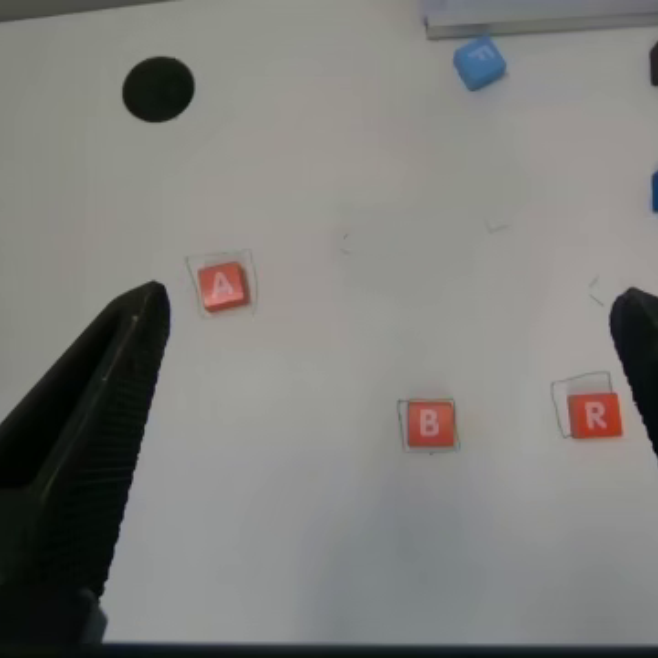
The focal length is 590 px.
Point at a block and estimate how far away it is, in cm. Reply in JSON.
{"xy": [479, 61], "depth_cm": 44.9}
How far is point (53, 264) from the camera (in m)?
0.449
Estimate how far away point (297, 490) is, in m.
0.410
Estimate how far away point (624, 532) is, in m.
0.397
